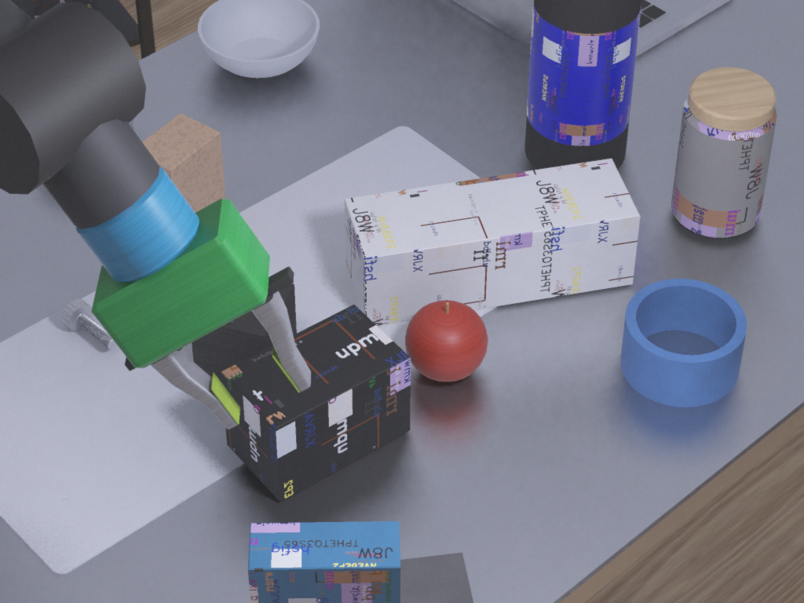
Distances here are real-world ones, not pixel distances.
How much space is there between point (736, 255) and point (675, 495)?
271mm

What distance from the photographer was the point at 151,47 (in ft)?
8.69

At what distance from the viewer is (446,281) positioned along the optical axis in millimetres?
1552

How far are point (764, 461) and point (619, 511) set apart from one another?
1.04 meters

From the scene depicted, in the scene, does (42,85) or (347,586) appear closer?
(42,85)

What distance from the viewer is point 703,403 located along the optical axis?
4.946 feet

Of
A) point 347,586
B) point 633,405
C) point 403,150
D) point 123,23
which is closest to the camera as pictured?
point 347,586

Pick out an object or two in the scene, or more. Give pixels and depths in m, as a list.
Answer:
- bowl [258, 35]: 1.843 m

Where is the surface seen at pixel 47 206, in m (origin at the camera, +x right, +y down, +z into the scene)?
(-0.299, -0.080, 1.674)

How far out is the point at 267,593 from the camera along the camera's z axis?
1.20 meters

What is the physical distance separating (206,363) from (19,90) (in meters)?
0.50

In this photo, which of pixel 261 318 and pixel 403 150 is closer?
pixel 261 318

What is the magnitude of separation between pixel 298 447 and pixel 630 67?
1.504 ft

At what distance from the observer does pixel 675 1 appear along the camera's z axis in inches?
73.79

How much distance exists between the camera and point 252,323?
1.48 meters

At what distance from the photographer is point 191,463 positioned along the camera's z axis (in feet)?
4.80

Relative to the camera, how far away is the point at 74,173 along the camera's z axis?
3.540 ft

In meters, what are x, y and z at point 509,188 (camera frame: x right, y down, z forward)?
(0.086, -0.090, 1.576)
